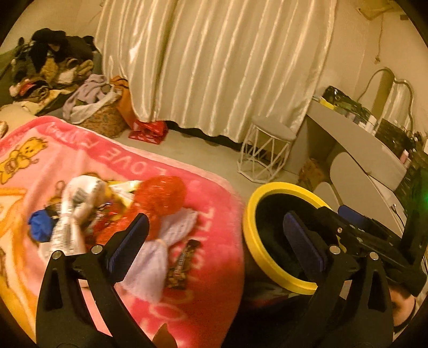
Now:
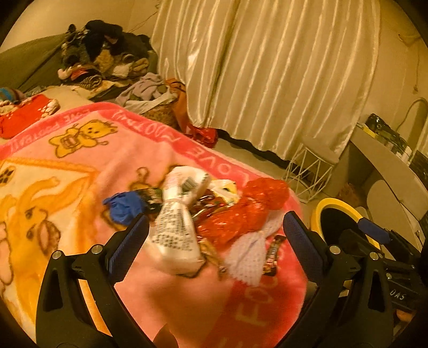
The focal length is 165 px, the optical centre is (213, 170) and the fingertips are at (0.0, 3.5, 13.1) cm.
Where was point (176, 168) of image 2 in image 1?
[71, 180]
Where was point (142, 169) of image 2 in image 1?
[59, 183]
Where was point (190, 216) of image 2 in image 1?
[78, 230]
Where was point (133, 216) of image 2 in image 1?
[45, 233]
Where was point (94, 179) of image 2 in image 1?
[23, 201]
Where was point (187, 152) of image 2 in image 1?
[101, 157]
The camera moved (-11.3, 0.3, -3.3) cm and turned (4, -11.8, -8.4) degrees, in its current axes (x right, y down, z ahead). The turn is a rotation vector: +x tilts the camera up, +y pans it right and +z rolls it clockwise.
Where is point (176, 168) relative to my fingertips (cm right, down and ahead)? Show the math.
Match in image 1: (71, 180)
Lens distortion: too large to triangulate
Estimated depth ≈ 24.6 cm
Right of the camera = (x - centre x) * depth / focal length = (176 - 213) * 24.6 / 165 = -5.5 cm
Down from the camera = (y - centre y) * depth / focal length = (168 - 170) * 24.6 / 165 = -0.3 cm
From the fingertips = (right, down, depth) - fingertips = (-5.5, -0.3, 24.6) - (0.0, 3.5, 13.1) = (-5.5, -3.8, 11.5) cm
Between the fingers? no
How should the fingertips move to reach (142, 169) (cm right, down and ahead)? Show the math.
Match in image 1: (59, 183)
Lens distortion: too large to triangulate
Estimated depth ≈ 30.6 cm
Right of the camera ≈ -14.2 cm
Down from the camera ≈ -0.2 cm
From the fingertips = (right, down, depth) - fingertips = (-14.2, -0.2, 30.6) - (0.0, 3.5, 13.1) = (-14.2, -3.7, 17.5) cm
Between the fingers? no
